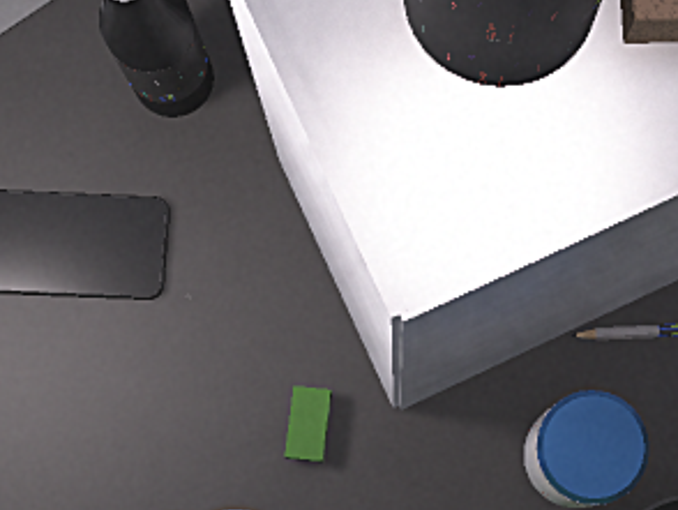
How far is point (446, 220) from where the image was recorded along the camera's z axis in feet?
2.200

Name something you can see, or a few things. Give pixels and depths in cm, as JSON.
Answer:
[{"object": "phone", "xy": [56, 243], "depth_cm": 114.5}, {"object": "block", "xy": [307, 423], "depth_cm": 109.9}]

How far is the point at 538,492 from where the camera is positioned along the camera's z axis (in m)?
1.108

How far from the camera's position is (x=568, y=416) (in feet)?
3.304

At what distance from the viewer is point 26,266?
1.142 meters

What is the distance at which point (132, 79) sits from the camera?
108.8cm

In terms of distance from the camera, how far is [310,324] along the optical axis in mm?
1135
